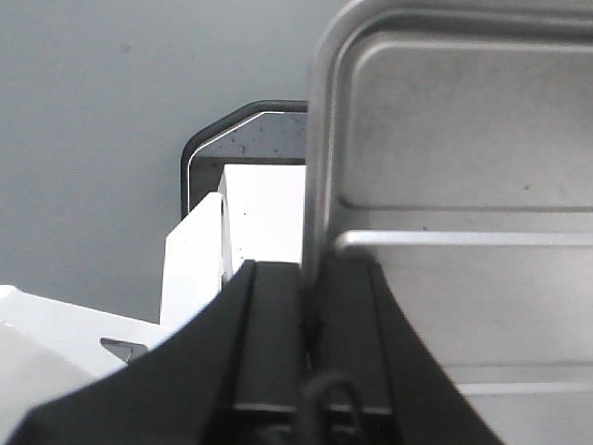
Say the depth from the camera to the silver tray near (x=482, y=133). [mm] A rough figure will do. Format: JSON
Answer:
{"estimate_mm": 116}
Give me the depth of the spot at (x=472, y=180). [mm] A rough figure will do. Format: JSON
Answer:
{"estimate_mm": 119}
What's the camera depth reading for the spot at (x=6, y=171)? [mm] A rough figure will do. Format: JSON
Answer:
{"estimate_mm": 979}
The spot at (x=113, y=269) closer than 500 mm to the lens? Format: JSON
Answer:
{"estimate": false}
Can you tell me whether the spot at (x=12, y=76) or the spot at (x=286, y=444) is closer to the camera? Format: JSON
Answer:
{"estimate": "spot at (x=286, y=444)"}
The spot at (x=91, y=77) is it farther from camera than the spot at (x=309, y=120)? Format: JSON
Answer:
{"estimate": true}
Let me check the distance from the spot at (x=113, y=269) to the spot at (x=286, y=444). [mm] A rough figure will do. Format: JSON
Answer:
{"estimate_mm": 997}
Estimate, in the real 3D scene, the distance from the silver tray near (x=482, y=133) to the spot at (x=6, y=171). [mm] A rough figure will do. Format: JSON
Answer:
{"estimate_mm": 1040}
